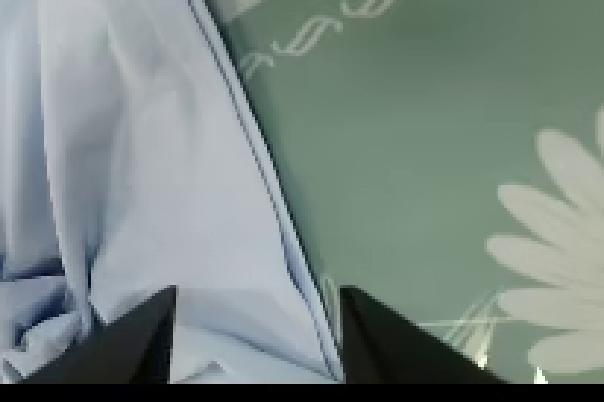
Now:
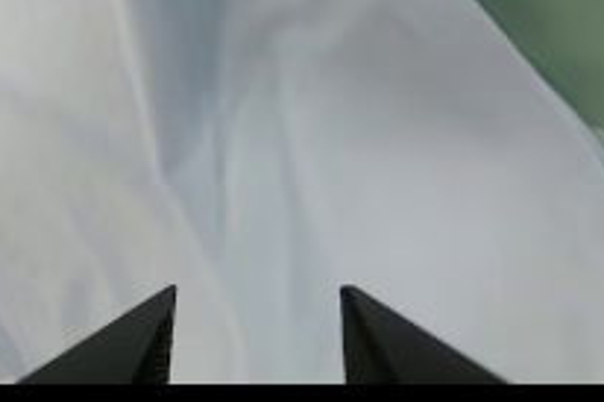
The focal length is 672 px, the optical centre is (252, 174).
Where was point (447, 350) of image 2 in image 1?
on the gripper
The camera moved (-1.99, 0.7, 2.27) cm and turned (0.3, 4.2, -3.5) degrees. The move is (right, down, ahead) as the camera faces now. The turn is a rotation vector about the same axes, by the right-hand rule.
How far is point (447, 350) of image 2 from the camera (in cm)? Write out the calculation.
Match in image 1: it moves with the camera, so can't triangulate
Depth ≈ 14.7 cm
